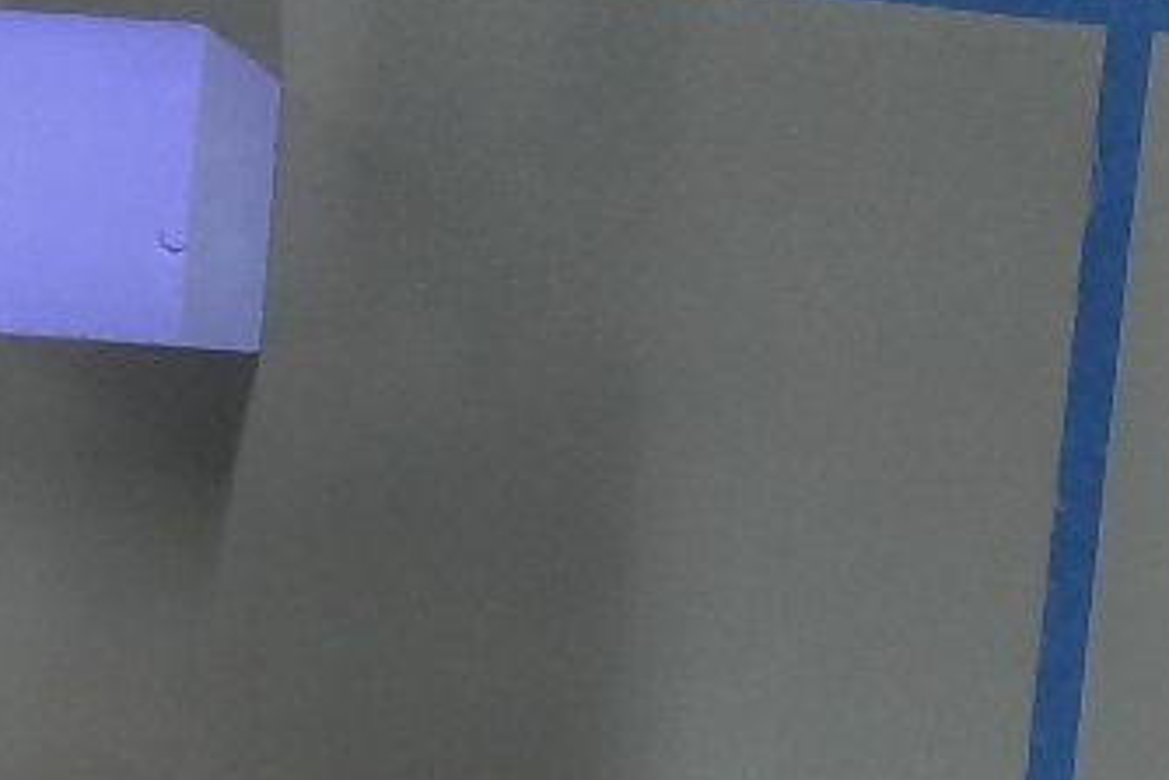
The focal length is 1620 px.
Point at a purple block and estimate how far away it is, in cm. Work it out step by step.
Location: (68, 166)
Edges: (58, 333), (81, 19)
Span in pixels = √((81 - 58)² + (333 - 19)²) = 315 px
Actual span ≈ 5.9 cm
Depth = focal length · actual span / span in pixels = 1620 · 5.9 / 315 = 30.3 cm
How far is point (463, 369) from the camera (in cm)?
35.4
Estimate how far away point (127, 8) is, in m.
0.363
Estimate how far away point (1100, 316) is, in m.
0.349
